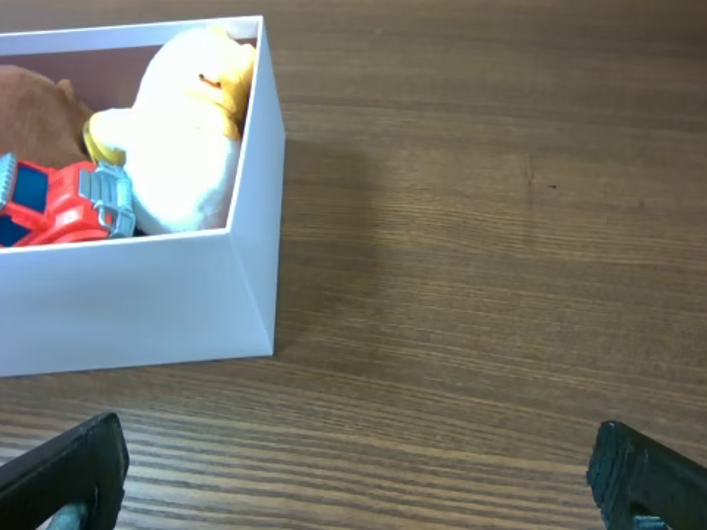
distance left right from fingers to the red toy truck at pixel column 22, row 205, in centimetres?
Roughly 15.5 centimetres to the left.
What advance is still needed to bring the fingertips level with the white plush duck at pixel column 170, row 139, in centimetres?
17.9 centimetres along the approach axis.
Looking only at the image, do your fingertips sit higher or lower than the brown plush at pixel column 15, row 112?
The fingertips are lower in the image.
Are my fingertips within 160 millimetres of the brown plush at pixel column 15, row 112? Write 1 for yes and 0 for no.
0
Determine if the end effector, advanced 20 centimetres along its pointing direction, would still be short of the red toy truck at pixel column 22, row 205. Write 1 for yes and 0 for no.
0
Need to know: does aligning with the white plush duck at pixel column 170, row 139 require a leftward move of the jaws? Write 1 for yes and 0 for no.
1
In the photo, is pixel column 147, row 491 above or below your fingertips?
In the photo, pixel column 147, row 491 is below the fingertips.
